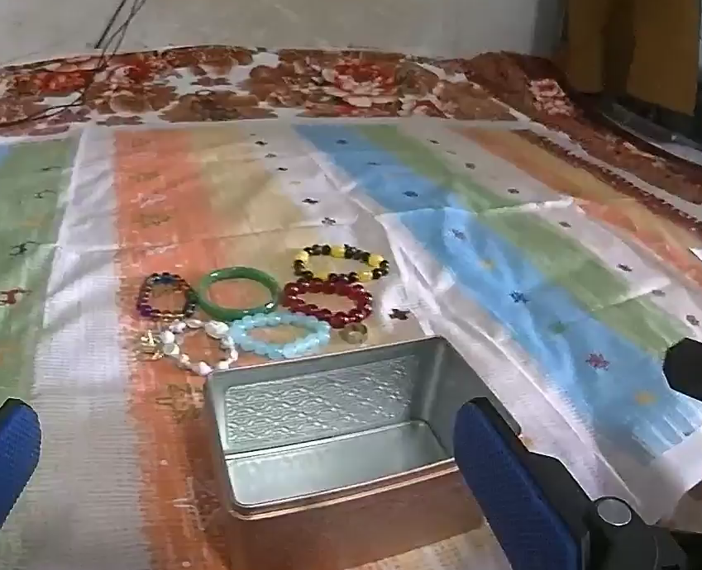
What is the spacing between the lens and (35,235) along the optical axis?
1.508ft

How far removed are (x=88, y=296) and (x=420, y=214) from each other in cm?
38.6

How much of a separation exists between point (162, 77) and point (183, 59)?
0.255ft

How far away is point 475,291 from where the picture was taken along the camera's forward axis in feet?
1.585

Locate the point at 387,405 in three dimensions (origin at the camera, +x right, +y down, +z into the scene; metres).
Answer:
(0.024, 0.073, 0.305)

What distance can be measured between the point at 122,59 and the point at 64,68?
13.9cm

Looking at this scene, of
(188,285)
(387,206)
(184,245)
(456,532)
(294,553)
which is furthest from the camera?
(387,206)

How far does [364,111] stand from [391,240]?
0.568 m

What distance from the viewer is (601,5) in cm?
108.9

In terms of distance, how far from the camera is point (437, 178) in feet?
2.420

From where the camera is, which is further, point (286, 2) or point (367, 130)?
point (286, 2)

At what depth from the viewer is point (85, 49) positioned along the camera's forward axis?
972 mm

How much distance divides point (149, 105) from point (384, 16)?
0.679 meters

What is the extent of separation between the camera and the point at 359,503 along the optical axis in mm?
198

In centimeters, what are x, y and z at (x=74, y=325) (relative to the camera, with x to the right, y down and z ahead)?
(-21.4, 3.4, 35.5)

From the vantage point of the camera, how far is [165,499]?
0.246 metres

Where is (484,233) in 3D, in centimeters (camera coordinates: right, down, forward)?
(16.0, -6.0, 59.2)

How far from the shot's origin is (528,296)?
48.9 cm

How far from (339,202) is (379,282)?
17.4cm

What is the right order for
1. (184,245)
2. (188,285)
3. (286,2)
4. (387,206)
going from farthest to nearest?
(286,2) → (387,206) → (184,245) → (188,285)

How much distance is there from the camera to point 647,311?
481mm

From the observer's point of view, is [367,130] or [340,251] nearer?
[340,251]

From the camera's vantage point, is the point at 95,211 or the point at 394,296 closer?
the point at 394,296
